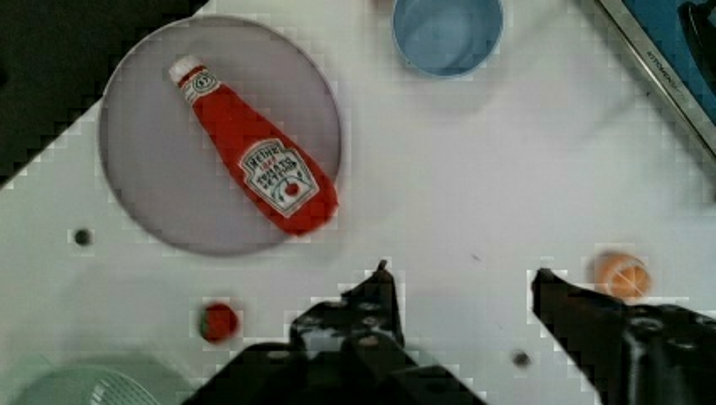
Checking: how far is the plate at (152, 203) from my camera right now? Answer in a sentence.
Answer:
Relative to the camera, the plate at (152, 203) sits at a depth of 21.5 in.
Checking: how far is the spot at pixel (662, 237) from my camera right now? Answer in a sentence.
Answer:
Relative to the camera, the spot at pixel (662, 237) sits at a depth of 21.4 in.
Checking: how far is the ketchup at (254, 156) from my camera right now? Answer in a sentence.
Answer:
Relative to the camera, the ketchup at (254, 156) sits at a depth of 19.0 in.
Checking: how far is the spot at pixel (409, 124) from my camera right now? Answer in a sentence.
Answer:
Relative to the camera, the spot at pixel (409, 124) sits at a depth of 21.8 in.
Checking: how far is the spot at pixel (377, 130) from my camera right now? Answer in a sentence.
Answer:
Relative to the camera, the spot at pixel (377, 130) sits at a depth of 21.7 in.
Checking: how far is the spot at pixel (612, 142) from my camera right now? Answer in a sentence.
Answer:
Relative to the camera, the spot at pixel (612, 142) sits at a depth of 21.6 in.
